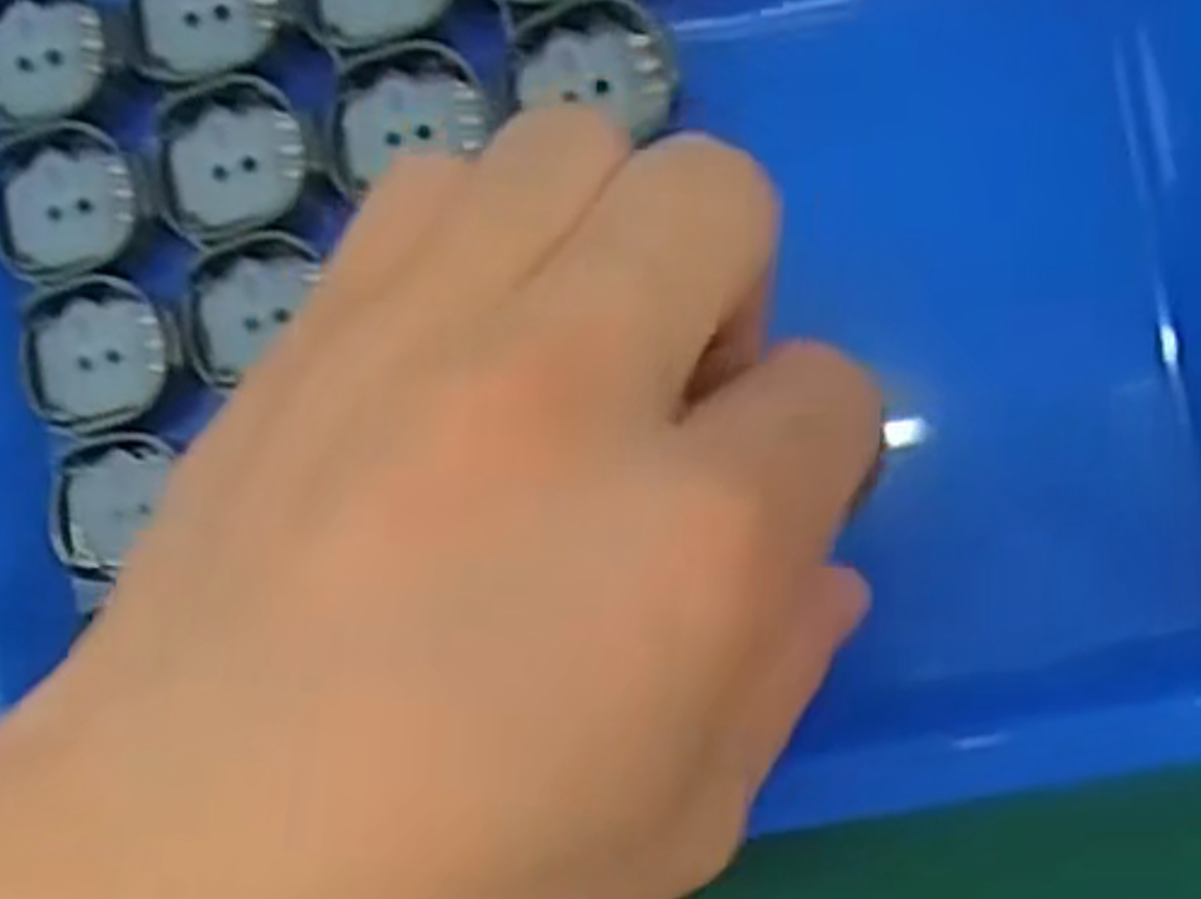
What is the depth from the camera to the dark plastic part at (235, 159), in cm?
24.7
